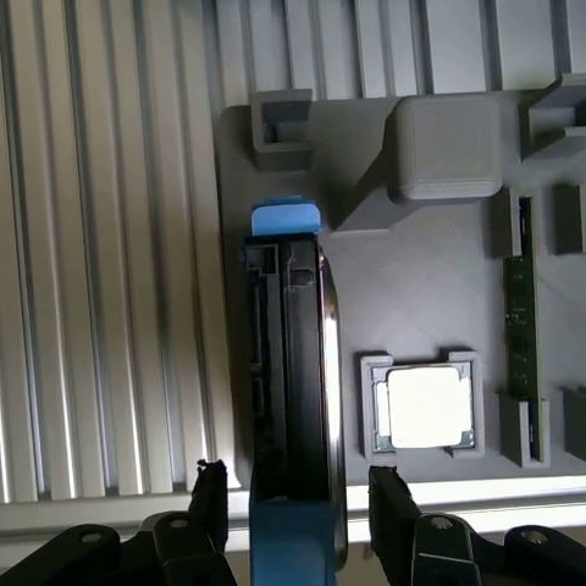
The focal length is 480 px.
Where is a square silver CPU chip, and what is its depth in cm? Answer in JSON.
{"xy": [429, 408], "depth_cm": 25.3}
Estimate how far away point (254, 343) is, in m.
0.12
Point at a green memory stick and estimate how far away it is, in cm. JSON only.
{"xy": [521, 316], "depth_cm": 25.0}
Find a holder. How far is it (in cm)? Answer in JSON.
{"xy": [419, 275], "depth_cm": 26.3}
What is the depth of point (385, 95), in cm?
26.8
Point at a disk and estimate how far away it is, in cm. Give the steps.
Pixel: (291, 354)
Endpoints: (253, 403), (341, 399)
Size in pixels = √((341 - 253)² + (403 - 399)²) = 88 px
True size ≈ 2.2 cm
Depth = focal length × true size / size in pixels = 480 × 2.2 / 88 = 12.0 cm
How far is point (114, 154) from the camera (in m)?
0.27
